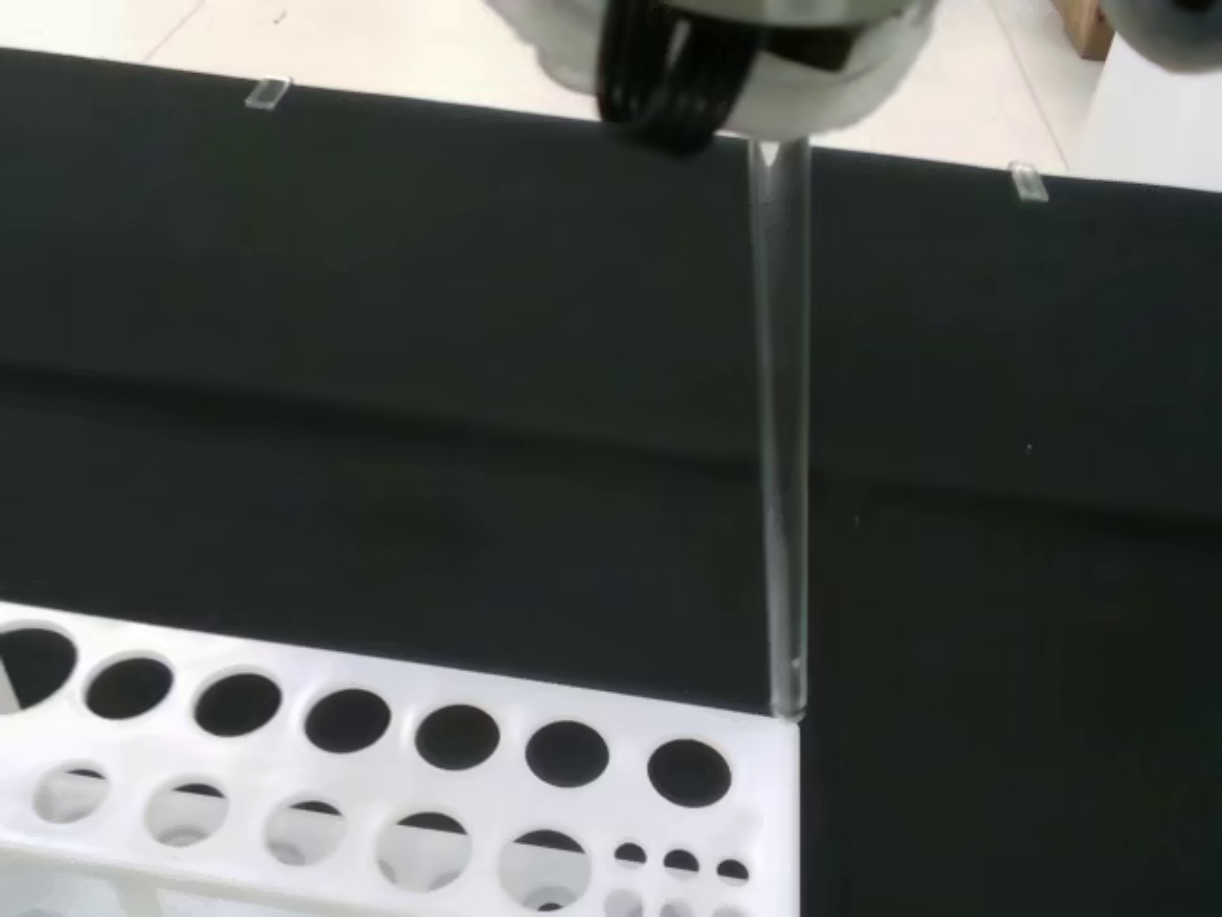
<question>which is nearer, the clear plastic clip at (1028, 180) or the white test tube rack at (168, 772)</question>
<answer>the white test tube rack</answer>
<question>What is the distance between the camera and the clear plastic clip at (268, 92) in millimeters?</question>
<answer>~761 mm</answer>
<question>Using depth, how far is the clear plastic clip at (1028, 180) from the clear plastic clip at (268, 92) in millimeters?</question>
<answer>~498 mm</answer>
